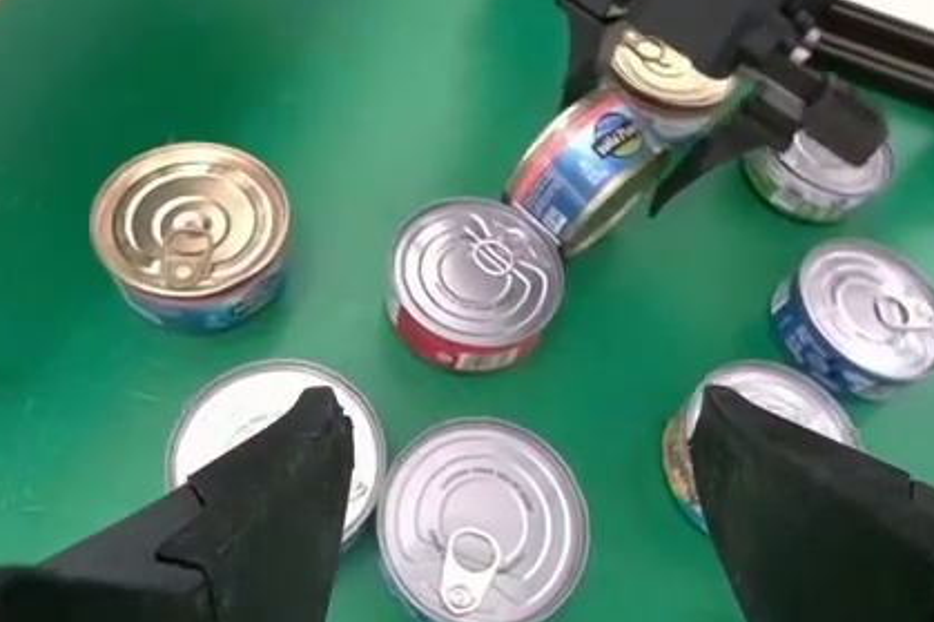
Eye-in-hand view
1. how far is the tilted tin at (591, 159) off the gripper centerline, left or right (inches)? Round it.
right by 2
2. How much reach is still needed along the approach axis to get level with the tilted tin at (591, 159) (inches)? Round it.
10
